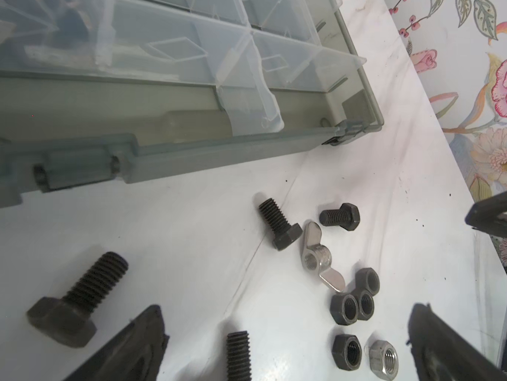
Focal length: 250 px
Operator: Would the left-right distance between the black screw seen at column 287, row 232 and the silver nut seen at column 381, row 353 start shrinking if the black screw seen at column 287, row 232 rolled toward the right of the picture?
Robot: Yes
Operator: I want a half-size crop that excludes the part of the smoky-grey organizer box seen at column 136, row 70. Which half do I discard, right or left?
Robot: Left
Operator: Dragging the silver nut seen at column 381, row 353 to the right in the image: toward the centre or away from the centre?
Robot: Away from the centre
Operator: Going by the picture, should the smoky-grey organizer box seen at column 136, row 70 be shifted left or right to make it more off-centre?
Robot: Left
